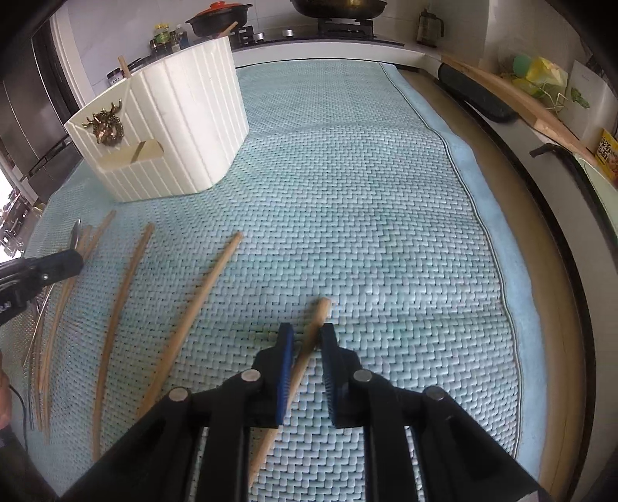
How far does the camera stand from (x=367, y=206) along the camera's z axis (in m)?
0.175

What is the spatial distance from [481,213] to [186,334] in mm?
249

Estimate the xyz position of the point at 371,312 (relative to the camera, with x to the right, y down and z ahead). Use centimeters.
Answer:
(3.8, 2.7, 13.3)

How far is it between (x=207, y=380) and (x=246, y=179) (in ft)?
0.537

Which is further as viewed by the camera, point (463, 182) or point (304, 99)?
point (304, 99)

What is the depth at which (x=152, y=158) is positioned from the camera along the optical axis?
154 millimetres

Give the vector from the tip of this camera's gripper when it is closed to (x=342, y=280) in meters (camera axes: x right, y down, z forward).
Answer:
(0.022, -0.029, 0.016)

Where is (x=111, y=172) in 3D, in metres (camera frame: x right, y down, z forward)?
(-0.192, -0.094, 0.163)

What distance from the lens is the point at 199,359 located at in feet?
0.409

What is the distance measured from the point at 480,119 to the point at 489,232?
0.270m

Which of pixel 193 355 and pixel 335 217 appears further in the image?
pixel 335 217

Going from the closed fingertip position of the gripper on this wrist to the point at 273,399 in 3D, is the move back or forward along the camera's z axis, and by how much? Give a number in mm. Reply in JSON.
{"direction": "back", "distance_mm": 65}

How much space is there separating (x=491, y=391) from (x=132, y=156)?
322mm

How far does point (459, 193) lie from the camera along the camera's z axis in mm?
176

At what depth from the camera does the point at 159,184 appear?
0.182m

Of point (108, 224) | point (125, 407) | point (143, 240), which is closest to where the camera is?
point (125, 407)

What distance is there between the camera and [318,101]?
0.282 meters

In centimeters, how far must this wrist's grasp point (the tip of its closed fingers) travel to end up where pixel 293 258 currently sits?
5.0

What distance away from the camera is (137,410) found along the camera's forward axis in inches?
4.15

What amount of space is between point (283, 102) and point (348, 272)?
29.3cm

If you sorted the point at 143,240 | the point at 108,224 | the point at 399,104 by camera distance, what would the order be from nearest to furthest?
1. the point at 143,240
2. the point at 108,224
3. the point at 399,104

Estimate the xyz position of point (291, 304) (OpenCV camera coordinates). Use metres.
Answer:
(-0.008, 0.022, 0.139)

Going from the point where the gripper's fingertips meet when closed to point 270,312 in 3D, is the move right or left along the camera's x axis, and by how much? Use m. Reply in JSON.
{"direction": "left", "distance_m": 0.022}

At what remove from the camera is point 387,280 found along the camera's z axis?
0.142 m

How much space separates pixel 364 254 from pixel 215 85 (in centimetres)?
18.5

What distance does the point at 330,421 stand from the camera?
0.341 feet
